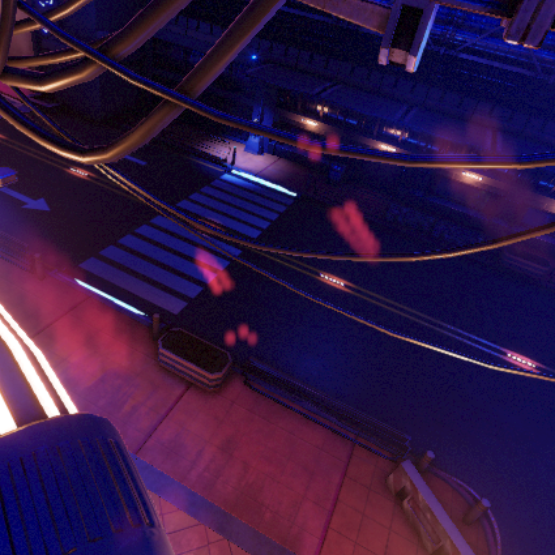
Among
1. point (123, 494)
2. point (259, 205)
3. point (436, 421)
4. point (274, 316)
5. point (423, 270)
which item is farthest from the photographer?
point (259, 205)

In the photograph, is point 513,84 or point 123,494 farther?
point 513,84

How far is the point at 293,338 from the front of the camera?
15.3 m

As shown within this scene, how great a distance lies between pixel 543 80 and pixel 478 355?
1391 centimetres

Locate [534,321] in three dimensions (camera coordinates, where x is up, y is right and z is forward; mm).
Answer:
(-1924, 11473, 18917)

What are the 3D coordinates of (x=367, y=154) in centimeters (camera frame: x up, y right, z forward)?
(95, 69, 316)

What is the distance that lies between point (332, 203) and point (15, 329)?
75.1ft

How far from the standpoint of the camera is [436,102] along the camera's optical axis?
2215 cm

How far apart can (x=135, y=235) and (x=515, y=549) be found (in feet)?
54.8

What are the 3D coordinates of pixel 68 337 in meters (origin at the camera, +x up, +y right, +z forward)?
(-1.85, -6.58, 13.20)

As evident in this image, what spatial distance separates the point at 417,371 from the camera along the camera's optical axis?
1522cm

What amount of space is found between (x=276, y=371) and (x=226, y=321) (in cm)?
379

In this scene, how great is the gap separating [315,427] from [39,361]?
11.6 meters

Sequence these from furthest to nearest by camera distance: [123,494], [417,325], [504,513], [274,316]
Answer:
[417,325]
[274,316]
[504,513]
[123,494]

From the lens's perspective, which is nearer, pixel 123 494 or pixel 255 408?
pixel 123 494

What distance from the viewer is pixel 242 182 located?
24.2 meters

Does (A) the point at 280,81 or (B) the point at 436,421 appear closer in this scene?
(B) the point at 436,421

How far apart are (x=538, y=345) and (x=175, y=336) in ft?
48.5

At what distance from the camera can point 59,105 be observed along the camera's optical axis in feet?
88.5

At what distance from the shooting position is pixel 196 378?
41.0 ft

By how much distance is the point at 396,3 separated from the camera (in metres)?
2.05

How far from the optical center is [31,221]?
57.9 ft

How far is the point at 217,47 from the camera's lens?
351cm
